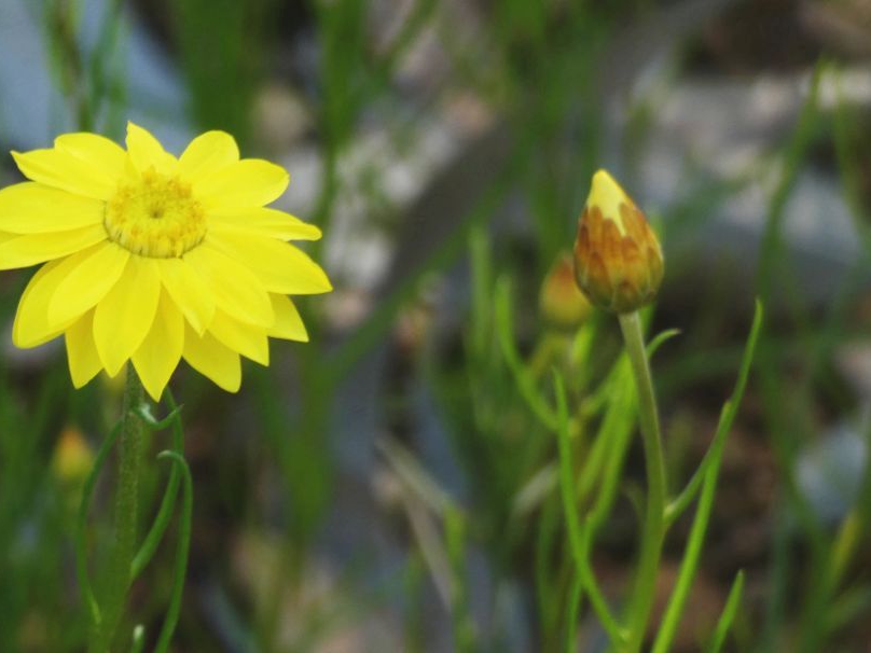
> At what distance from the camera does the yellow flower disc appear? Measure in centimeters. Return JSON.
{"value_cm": 16.8}
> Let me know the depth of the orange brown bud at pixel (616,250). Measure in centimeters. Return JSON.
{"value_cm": 17.8}
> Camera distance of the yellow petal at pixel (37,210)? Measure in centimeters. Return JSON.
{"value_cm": 16.9}
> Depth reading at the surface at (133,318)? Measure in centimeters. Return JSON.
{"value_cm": 16.2}
